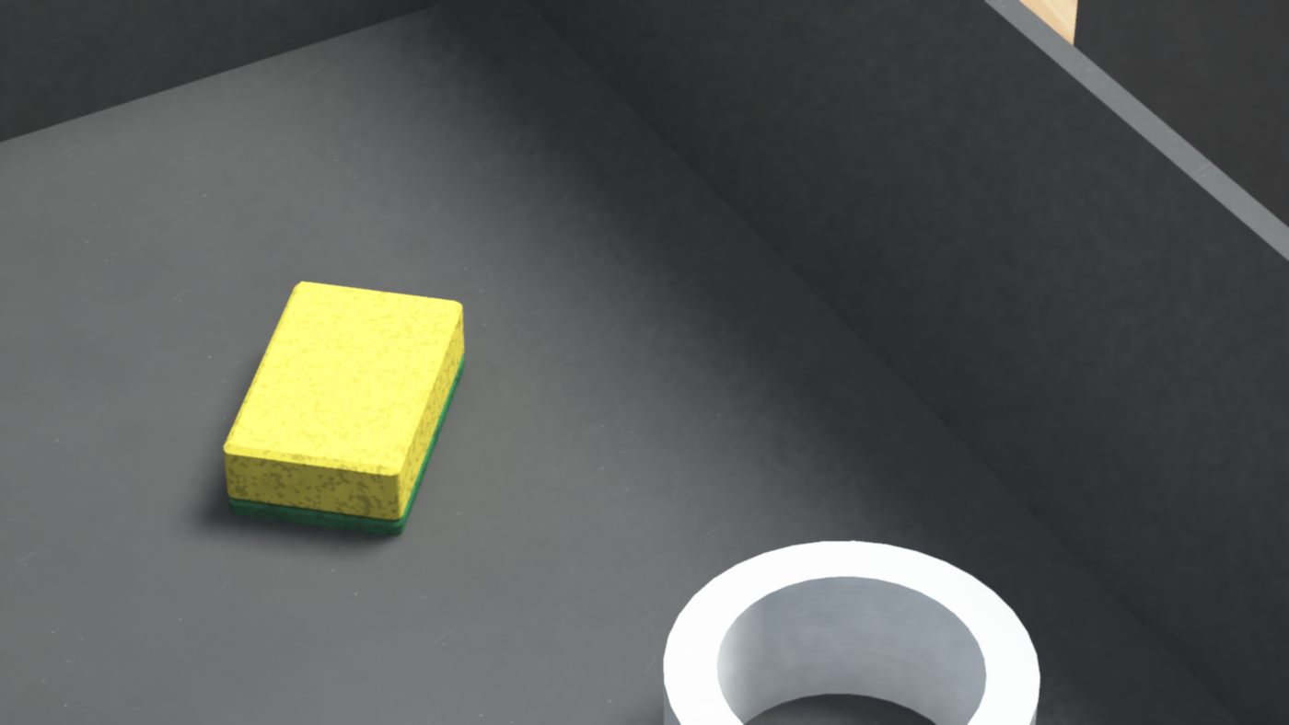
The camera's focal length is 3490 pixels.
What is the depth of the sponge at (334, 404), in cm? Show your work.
Physical size ~ 6.1 cm
Endpoints: (256, 375), (437, 442)
Apparent size = sqrt((437 - 256)**2 + (442 - 375)**2) = 193 px
Depth = focal length * physical size / apparent size = 3490 * 6.1 / 193 = 110.3 cm
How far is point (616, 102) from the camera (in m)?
1.271
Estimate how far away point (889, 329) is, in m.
1.146
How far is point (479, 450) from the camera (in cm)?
112.3
